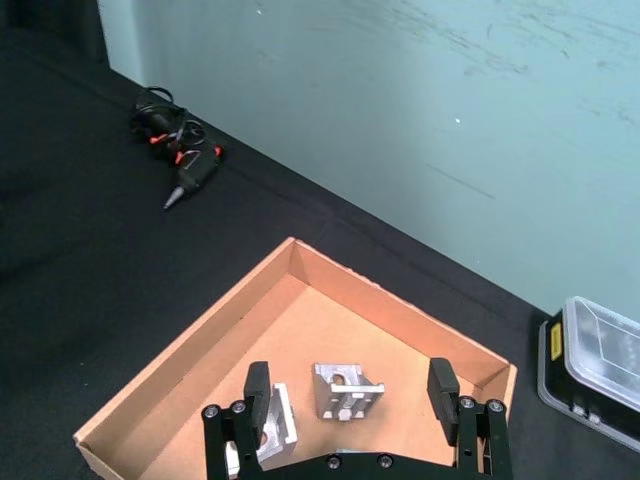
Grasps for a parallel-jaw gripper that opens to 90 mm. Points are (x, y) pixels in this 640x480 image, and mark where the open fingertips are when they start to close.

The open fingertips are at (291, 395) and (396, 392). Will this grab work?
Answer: Yes

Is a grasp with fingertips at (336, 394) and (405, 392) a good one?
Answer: No

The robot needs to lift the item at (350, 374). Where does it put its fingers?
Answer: [[289, 398], [395, 403]]

